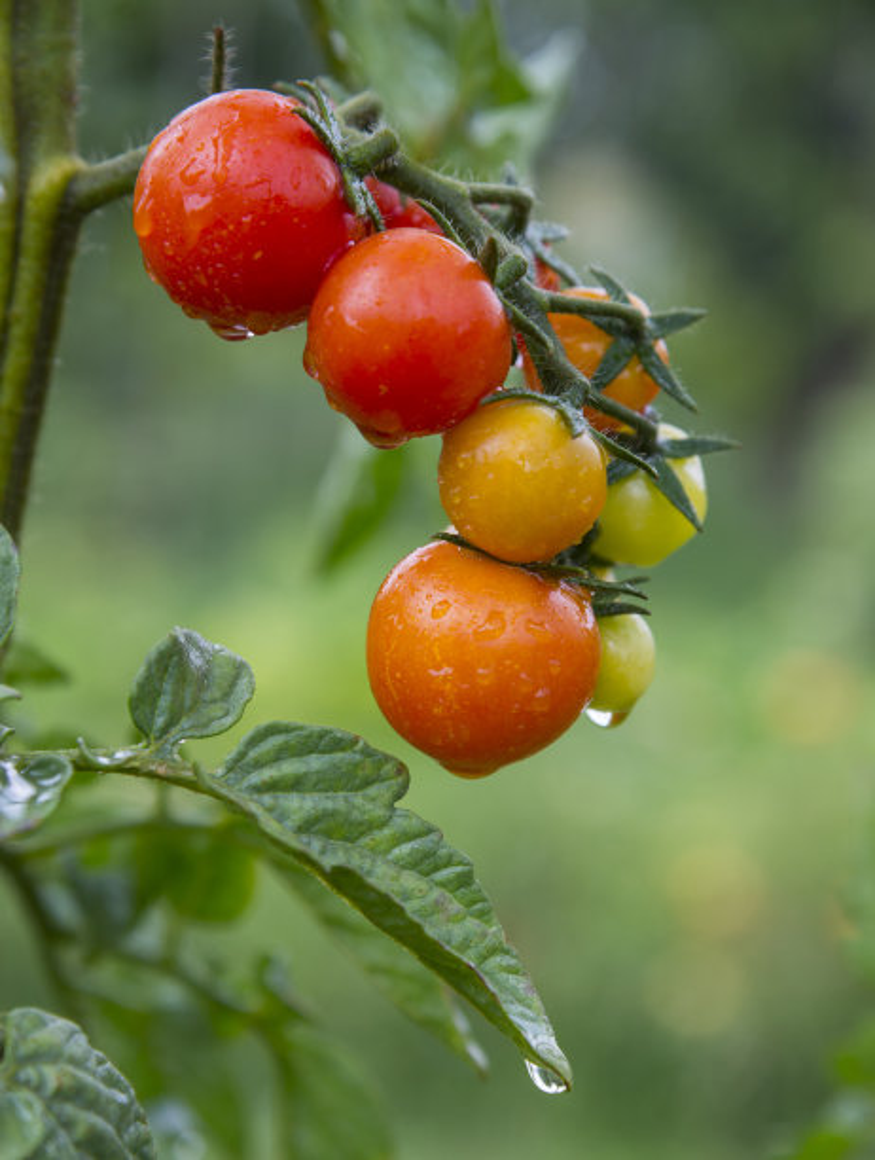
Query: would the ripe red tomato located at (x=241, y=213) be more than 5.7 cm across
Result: no
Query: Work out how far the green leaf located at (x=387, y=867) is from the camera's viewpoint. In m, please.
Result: 0.235 m
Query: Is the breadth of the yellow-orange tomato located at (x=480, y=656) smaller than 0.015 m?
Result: no
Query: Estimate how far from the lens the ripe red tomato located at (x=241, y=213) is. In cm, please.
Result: 24.8 cm
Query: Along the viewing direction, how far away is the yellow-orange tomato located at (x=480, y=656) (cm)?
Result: 25.2 cm
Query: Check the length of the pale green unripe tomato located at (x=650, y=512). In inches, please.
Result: 0.7 in
